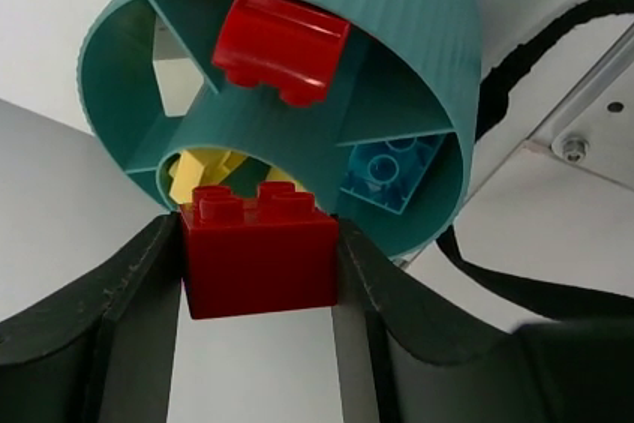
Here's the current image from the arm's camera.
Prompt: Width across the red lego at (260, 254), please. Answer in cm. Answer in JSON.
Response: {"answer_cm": 3.0}

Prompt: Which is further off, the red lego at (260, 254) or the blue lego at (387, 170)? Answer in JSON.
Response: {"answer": "blue lego"}

